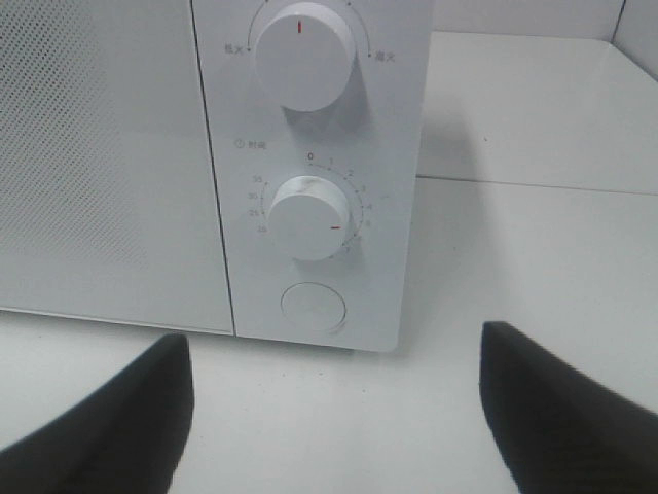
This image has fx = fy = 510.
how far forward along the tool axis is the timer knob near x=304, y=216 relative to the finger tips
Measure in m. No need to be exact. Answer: 0.11 m.
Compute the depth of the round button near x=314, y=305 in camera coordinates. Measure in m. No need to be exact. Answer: 0.27 m.
